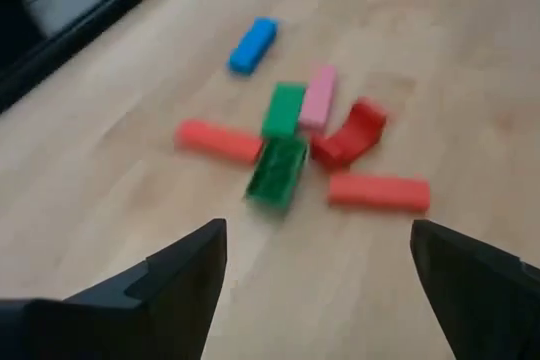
Q1. For someone facing the camera, would it be right to tell them the red block at x=202, y=136 is on their right compared to the long pink block at x=318, y=98?
A1. Yes.

Q2. Which side of the long pink block at x=318, y=98 needs a block so the red block at x=202, y=136 can't slide sideways into it, left or right, from the camera's view?
A2. Left.

